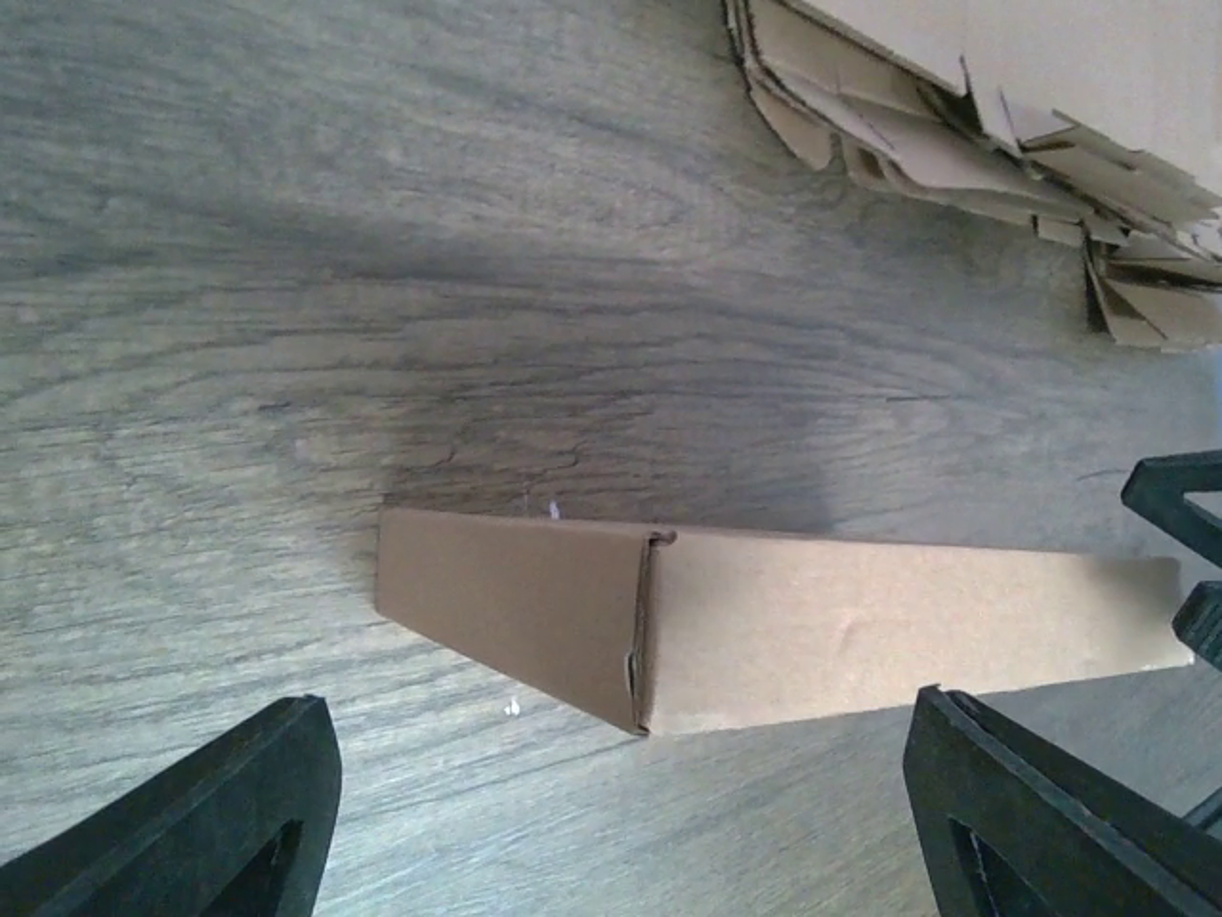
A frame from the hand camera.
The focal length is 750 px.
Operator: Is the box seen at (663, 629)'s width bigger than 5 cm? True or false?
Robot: False
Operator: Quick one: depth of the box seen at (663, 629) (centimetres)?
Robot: 11.2 cm
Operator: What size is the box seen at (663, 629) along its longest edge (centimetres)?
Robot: 22.2 cm
